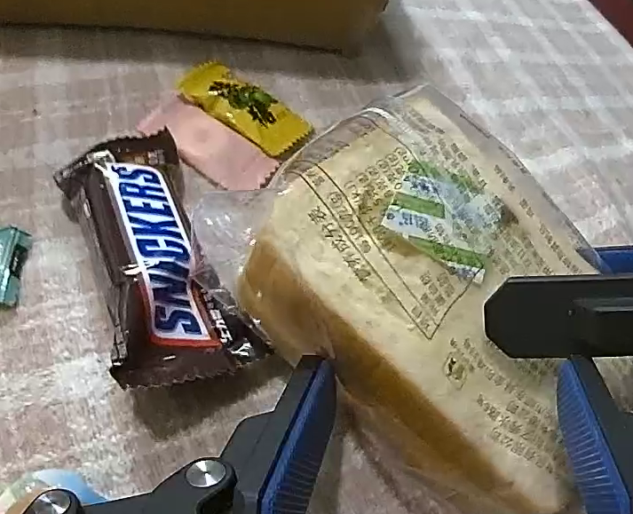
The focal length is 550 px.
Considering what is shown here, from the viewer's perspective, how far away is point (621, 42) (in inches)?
14.11

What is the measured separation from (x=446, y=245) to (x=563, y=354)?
0.039 m

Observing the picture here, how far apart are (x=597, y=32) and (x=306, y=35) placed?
10.54 inches

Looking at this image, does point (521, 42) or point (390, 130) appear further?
point (521, 42)

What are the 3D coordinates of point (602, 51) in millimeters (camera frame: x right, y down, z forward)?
(202, -151, 338)

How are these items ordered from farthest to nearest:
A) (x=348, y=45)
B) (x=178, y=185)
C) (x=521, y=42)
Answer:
(x=521, y=42) → (x=348, y=45) → (x=178, y=185)

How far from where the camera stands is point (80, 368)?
13.1cm

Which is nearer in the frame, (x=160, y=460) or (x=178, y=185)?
(x=160, y=460)

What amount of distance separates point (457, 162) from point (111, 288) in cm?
9.8

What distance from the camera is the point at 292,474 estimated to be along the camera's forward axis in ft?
0.293

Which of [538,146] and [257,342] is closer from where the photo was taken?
[257,342]

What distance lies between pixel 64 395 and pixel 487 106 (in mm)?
219

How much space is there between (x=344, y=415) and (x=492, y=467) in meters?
0.046

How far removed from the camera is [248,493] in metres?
0.080

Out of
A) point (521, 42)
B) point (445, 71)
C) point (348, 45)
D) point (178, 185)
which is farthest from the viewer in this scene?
point (521, 42)

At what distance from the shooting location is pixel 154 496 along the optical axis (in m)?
0.079

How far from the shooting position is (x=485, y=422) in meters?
0.112

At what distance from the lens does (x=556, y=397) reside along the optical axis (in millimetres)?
121

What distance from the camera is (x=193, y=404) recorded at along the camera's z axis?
0.443ft

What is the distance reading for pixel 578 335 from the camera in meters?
0.110

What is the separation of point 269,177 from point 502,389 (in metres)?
0.105

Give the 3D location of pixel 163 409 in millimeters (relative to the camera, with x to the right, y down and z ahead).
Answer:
(-40, 38, 132)

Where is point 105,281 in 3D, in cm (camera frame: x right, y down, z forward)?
(-5.6, 0.7, 13.7)
